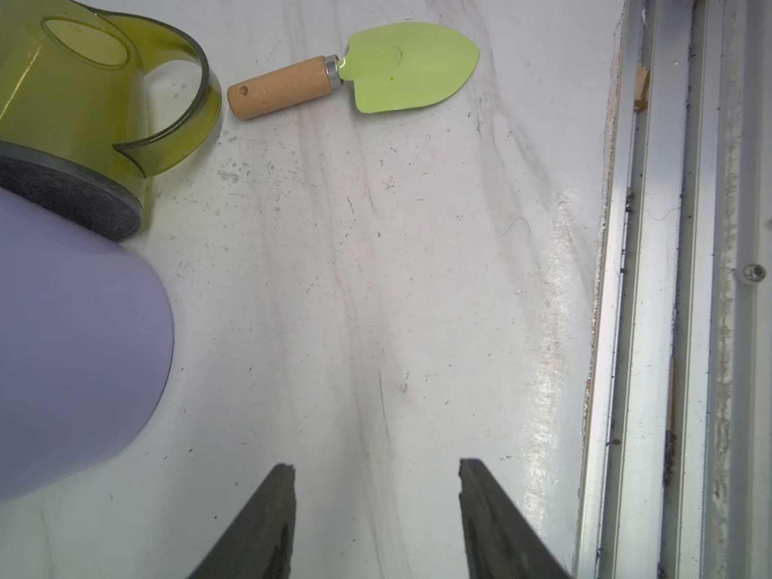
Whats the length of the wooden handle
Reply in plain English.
It comes to about 7.6 centimeters.
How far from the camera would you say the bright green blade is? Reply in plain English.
The bright green blade sits about 23.3 centimeters away.
